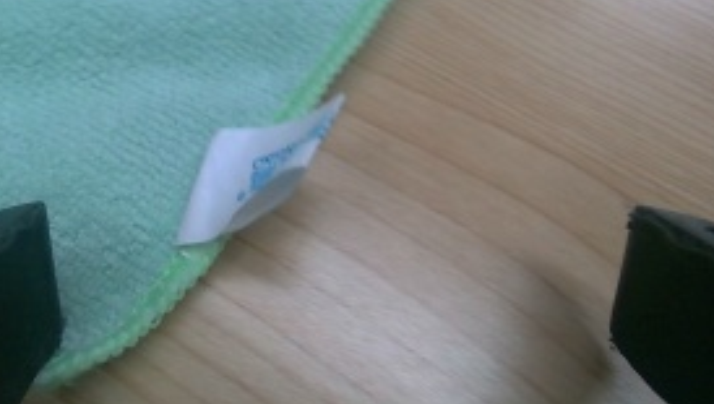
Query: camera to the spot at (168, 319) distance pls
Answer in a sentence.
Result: The spot at (168, 319) sits 0.095 m from the camera.
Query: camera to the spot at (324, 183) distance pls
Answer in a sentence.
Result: The spot at (324, 183) sits 0.110 m from the camera.
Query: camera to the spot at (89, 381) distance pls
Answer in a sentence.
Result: The spot at (89, 381) sits 0.089 m from the camera.
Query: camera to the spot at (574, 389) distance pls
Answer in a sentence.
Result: The spot at (574, 389) sits 0.102 m from the camera.
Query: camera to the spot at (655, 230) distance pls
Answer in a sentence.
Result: The spot at (655, 230) sits 0.081 m from the camera.
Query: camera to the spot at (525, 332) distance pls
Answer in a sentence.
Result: The spot at (525, 332) sits 0.105 m from the camera.
